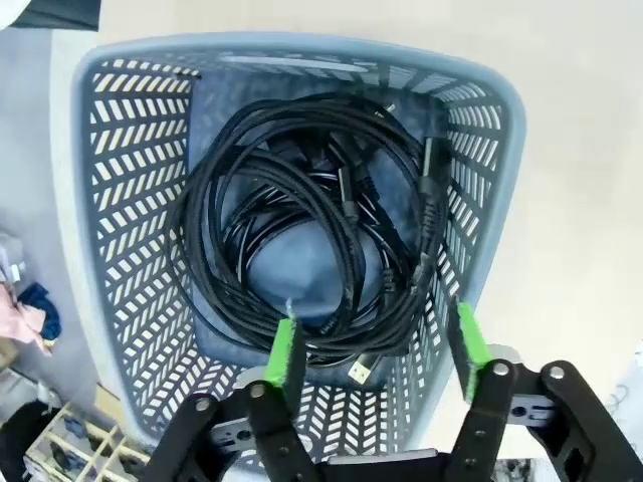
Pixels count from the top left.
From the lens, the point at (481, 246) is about 0.15 m away.
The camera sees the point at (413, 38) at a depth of 0.23 m.
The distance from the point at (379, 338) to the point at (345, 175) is 0.12 m.
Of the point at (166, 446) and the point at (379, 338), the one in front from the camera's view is the point at (166, 446).
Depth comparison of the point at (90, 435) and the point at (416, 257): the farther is the point at (90, 435).
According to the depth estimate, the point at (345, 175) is 0.24 m from the camera.
